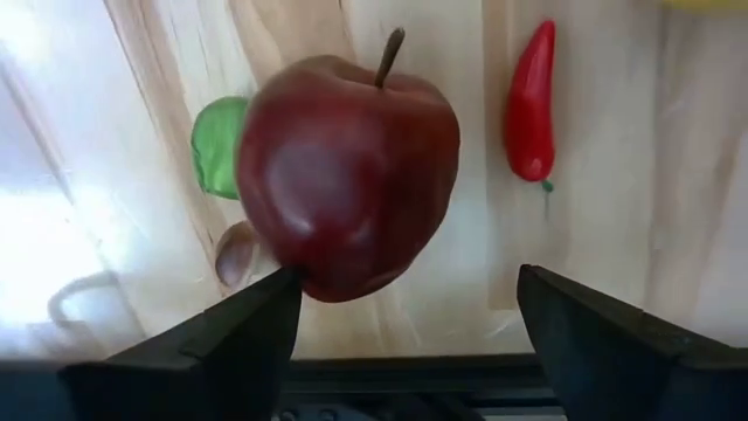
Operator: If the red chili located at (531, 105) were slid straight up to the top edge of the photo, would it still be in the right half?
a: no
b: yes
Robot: b
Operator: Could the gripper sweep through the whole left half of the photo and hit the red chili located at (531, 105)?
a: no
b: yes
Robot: a
